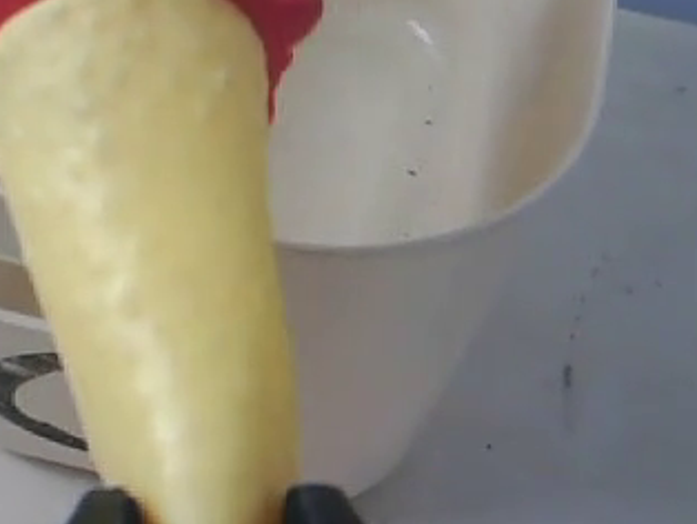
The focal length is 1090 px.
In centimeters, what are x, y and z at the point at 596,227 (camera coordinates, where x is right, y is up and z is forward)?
(8.4, 1.2, 39.0)

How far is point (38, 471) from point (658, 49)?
0.29 metres

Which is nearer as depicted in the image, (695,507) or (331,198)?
(695,507)

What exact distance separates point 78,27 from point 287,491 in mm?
63

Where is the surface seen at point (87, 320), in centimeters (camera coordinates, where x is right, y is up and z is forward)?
(-3.0, -0.7, 12.5)

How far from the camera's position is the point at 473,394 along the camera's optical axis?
1.130ft

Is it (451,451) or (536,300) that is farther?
(536,300)

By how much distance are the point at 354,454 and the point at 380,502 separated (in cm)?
4.8

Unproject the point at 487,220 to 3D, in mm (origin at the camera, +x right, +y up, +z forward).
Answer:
(24, 7, 196)

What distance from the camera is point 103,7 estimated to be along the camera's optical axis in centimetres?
13.5

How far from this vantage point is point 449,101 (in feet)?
1.36

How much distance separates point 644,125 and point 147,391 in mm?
337

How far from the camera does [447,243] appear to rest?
19.5 cm

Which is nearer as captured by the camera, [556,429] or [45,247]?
[45,247]

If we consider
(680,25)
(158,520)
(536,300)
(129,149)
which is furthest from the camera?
(680,25)

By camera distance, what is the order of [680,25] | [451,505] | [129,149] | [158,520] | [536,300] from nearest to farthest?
[158,520] < [129,149] < [451,505] < [536,300] < [680,25]

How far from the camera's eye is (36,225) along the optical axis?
0.13 meters

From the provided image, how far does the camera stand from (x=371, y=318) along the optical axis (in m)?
0.21

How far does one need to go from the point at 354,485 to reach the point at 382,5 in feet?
0.69

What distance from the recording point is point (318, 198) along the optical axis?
381 mm

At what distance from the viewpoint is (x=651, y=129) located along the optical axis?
1.379 feet

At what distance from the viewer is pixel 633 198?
39.9 cm

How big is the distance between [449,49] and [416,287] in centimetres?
23.8
